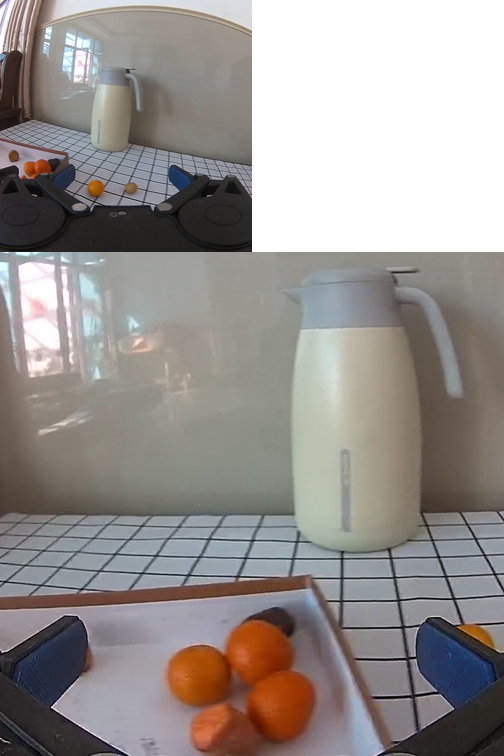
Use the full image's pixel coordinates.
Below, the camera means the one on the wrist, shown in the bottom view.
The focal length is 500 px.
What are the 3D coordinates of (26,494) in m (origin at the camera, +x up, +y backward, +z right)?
(0.014, -0.717, -0.345)

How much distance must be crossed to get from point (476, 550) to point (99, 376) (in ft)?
1.68

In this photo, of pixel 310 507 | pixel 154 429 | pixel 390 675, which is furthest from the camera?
pixel 154 429

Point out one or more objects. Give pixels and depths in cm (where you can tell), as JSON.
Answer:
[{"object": "shallow white tray", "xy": [147, 621], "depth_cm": 35.3}, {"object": "cream thermos jug", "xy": [355, 419], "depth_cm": 45.2}, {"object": "dark fruit", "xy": [274, 619]}]

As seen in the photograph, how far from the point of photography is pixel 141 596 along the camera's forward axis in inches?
13.81

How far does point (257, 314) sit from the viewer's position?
57.8 centimetres

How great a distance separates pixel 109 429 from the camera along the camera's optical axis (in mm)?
659

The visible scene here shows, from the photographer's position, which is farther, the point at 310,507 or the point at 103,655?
the point at 310,507

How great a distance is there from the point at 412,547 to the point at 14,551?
44.8 cm

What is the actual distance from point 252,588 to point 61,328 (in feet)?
1.59

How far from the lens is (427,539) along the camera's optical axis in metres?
0.51

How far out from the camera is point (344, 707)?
0.27 m

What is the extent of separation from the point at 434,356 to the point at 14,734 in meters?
0.58

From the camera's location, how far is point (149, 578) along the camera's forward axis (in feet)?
1.55

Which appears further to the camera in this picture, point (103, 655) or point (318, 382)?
point (318, 382)

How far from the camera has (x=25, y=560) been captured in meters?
0.53

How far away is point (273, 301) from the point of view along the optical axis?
0.57m

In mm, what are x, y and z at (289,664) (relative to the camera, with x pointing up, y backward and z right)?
(-96, -290, 22)
